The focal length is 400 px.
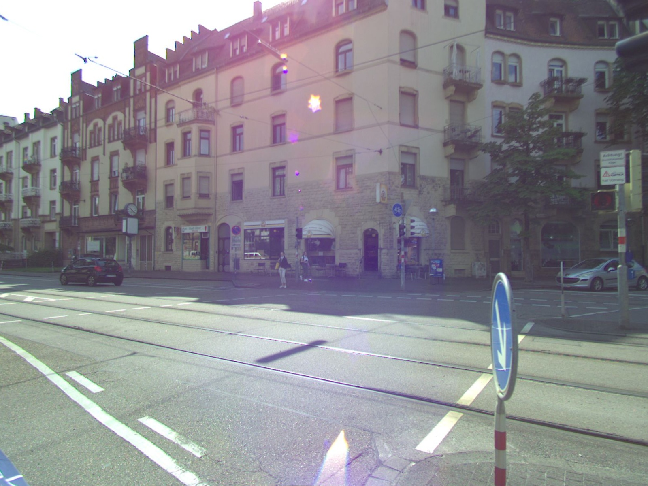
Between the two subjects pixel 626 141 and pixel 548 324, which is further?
pixel 626 141

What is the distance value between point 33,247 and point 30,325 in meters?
47.5

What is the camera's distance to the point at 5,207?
49.6 m

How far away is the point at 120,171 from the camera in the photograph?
36.6 m

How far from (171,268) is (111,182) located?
1193cm

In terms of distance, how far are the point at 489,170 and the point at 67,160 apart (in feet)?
131

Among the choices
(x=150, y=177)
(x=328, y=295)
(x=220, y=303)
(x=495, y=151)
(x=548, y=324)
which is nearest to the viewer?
(x=548, y=324)

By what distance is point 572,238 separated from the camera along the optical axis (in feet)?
93.7

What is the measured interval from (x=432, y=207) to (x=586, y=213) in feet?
37.1

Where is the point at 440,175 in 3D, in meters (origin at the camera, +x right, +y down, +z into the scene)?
(6.94, -3.88, 24.50)

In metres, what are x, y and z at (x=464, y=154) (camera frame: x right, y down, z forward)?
(8.55, -5.25, 25.20)

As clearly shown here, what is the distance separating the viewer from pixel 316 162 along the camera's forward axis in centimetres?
2524

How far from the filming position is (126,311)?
999 cm

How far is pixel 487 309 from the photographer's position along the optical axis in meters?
11.0

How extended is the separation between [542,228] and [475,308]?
1875 cm

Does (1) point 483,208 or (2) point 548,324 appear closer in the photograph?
(2) point 548,324

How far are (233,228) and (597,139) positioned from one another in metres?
24.4

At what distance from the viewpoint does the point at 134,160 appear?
35.5 metres

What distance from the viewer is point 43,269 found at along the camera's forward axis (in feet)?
116

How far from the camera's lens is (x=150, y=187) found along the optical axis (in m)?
34.1

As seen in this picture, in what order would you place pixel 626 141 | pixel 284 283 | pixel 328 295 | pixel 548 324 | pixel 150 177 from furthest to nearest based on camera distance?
1. pixel 150 177
2. pixel 626 141
3. pixel 284 283
4. pixel 328 295
5. pixel 548 324

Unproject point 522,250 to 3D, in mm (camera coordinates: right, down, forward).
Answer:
(12654, 446, 26628)
